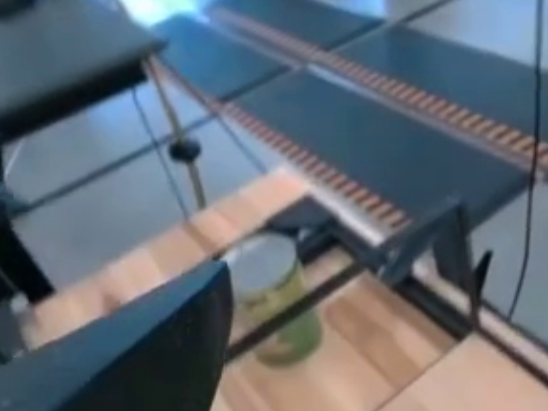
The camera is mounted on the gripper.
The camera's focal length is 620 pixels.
Is the surface at (x=239, y=75) nearer to the point the photo was taken from than the surface at (x=75, y=0)? Answer: No.
Any idea how far the surface at (x=23, y=161) is from the surface at (x=75, y=0)? Answer in cm. Answer in a sentence. Answer: The direct distance between the surface at (x=23, y=161) and the surface at (x=75, y=0) works out to 198 cm.
Checking: how far is the surface at (x=132, y=161) from my camera right now? Answer in cm. Answer in a sentence. Answer: From the lens, the surface at (x=132, y=161) is about 275 cm away.
For this image, determine the depth of the surface at (x=348, y=186). Answer in cm. Answer in a sentence. Answer: The surface at (x=348, y=186) has a depth from the camera of 217 cm.
How much farther into the scene does the surface at (x=23, y=161) lie than the surface at (x=6, y=123)? Answer in cm. Answer in a sentence. Answer: The surface at (x=23, y=161) sits deeper in the scene than the surface at (x=6, y=123), by 215 cm.
